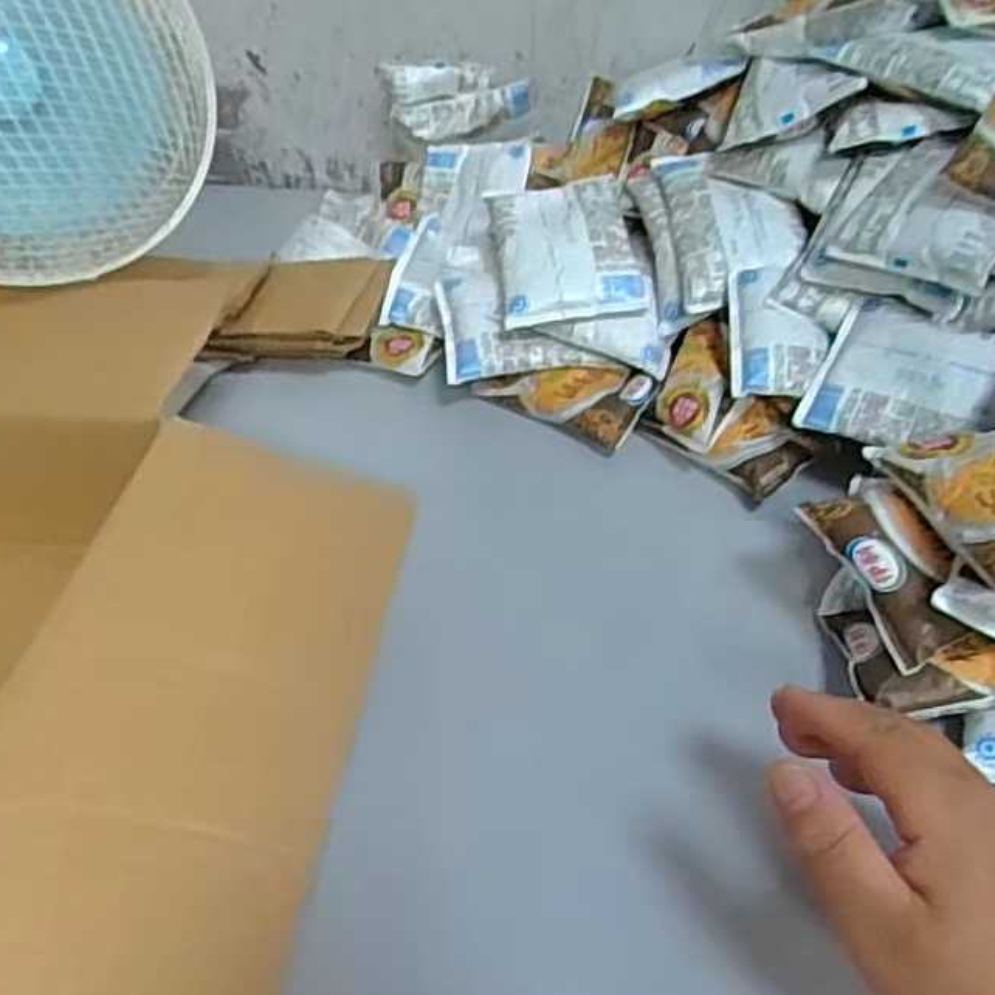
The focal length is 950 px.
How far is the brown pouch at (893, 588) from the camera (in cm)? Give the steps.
Edges: (818, 500), (924, 665)
True span: about 9.4 cm
Span in pixels = sqrt((924 - 818)^2 + (665 - 500)^2) = 196 px
Depth = focal length * true span / span in pixels = 950 * 9.4 / 196 = 45.6 cm
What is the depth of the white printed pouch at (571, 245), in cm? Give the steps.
Edges: (501, 299), (650, 278)
True span: about 10.5 cm
Span in pixels = sqrt((650 - 501)^2 + (299 - 278)^2) = 150 px
Depth = focal length * true span / span in pixels = 950 * 10.5 / 150 = 66.5 cm
